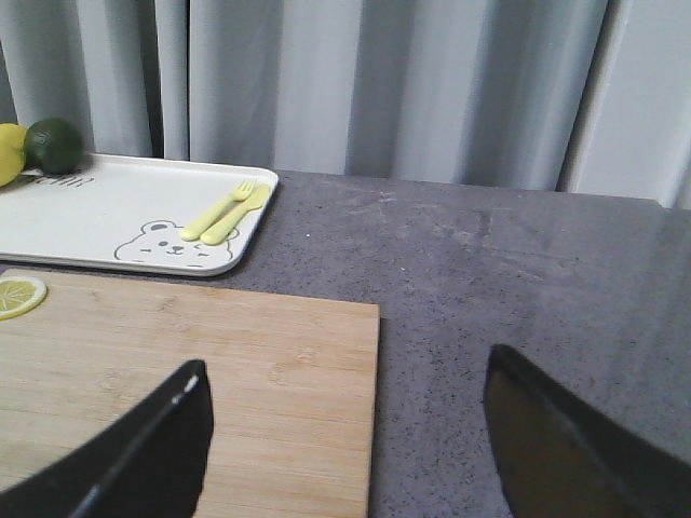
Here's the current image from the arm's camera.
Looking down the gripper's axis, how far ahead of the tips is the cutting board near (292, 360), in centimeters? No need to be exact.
23 centimeters more.
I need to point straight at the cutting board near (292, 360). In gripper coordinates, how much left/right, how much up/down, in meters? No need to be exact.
The sideways and vertical offset from the gripper's axis to the cutting board near (292, 360) is 0.04 meters left and 0.14 meters down.
